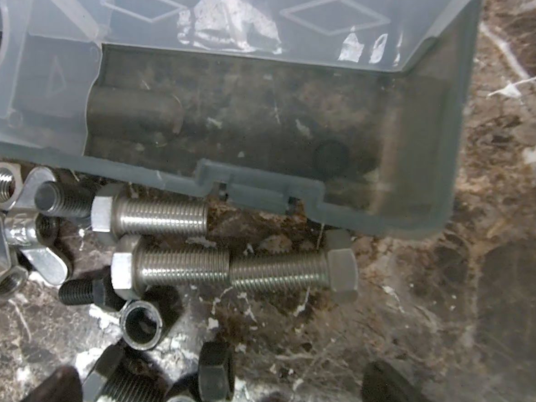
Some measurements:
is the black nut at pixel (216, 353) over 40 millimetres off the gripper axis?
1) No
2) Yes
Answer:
1
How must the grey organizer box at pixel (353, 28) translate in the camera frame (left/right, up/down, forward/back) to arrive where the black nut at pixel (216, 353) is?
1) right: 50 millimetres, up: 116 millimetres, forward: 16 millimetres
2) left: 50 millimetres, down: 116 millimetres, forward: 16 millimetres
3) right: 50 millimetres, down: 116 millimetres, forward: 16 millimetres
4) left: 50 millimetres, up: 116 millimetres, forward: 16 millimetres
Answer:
2
